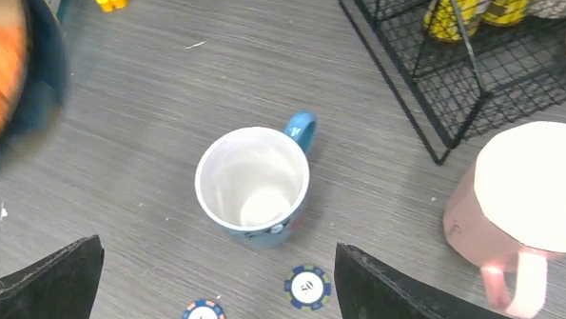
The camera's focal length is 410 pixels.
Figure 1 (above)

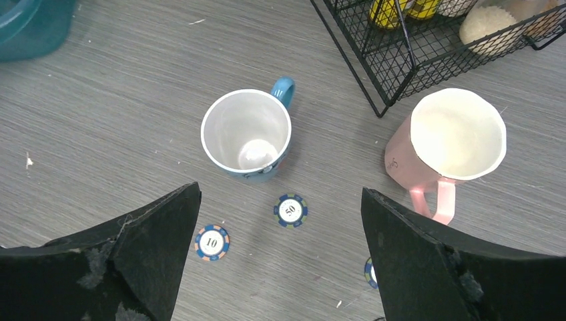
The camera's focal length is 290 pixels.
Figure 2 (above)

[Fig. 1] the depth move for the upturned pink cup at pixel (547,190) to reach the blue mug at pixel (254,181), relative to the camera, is farther
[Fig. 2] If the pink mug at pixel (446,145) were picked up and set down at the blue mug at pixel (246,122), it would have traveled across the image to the left.
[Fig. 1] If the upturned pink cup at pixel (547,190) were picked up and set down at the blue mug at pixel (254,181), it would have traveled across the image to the left.
